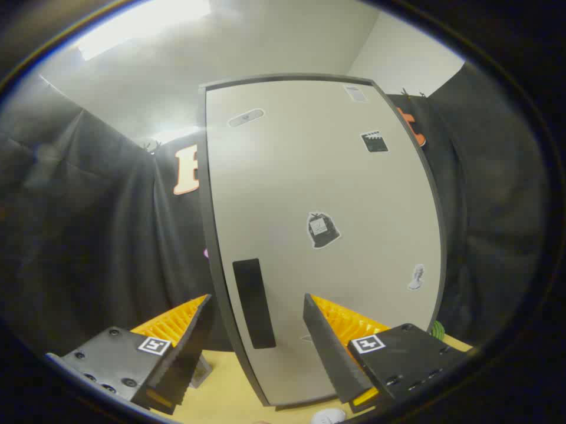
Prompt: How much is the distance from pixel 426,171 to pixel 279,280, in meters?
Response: The actual distance between pixel 426,171 and pixel 279,280 is close to 0.281m.

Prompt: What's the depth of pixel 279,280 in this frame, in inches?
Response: Seen from the camera, pixel 279,280 lies at a depth of 7.7in.

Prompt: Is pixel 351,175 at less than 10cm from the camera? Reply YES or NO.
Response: NO

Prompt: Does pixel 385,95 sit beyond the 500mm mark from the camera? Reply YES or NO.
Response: NO

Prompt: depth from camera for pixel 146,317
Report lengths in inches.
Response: From where the picture was taken, pixel 146,317 is about 19.9in away.

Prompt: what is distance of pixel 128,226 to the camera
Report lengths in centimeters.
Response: In camera coordinates, pixel 128,226 has a depth of 59.5cm.

